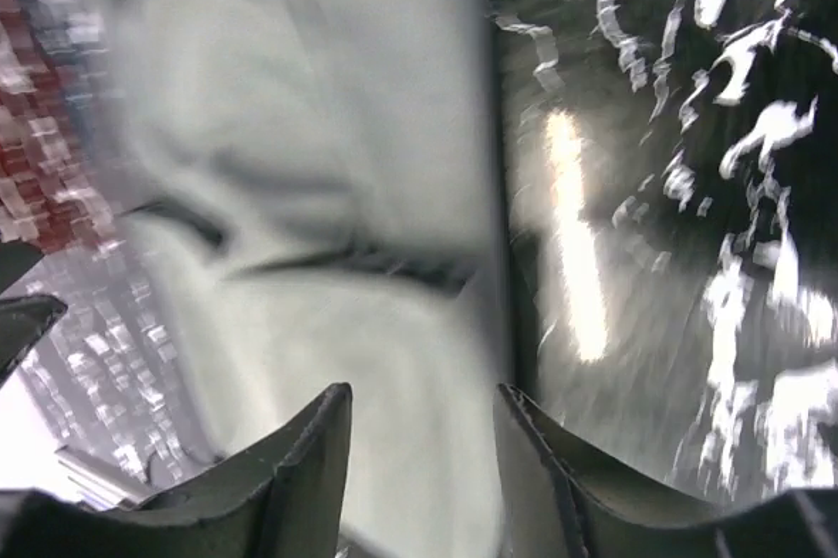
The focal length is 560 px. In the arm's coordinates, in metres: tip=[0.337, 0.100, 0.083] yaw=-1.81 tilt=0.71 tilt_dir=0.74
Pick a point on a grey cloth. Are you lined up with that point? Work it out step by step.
Grey cloth: at (313, 114)
Where the gripper would land if it went straight down: (543, 296)
Gap right in the image: about -0.108 m
Gap up in the image: about 0.056 m
Image right, in the arm's axes = (cos(yaw), sin(yaw)) = (cos(-1.81), sin(-1.81)) = (-0.237, -0.972)
Image up, in the arm's axes = (-sin(yaw), cos(yaw)) = (0.972, -0.237)
Move = gap right * image right + gap up * image up = -0.108 * (-0.237, -0.972) + 0.056 * (0.972, -0.237) = (0.080, 0.092) m
Goal = tip + move = (0.337, 0.100) + (0.080, 0.092) = (0.417, 0.192) m
Distance to move = sqrt(0.080^2 + 0.092^2) = 0.122 m
Lined up (within 0.02 m)? 0.122 >= 0.02, so no
